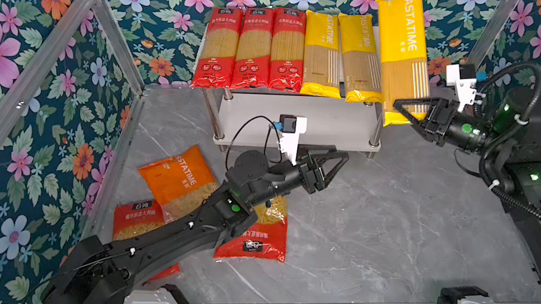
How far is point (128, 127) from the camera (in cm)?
118.5
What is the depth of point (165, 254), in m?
0.488
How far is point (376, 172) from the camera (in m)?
1.015
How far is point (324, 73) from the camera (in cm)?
74.4
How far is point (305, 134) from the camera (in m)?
0.631
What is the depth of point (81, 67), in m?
0.953
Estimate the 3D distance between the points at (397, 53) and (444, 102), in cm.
13.7
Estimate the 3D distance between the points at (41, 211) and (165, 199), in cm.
28.1
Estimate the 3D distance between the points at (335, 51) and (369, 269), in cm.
54.4
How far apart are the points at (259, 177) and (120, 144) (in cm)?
77.9
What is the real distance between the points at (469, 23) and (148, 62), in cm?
107.8
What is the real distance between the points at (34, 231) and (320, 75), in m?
0.750
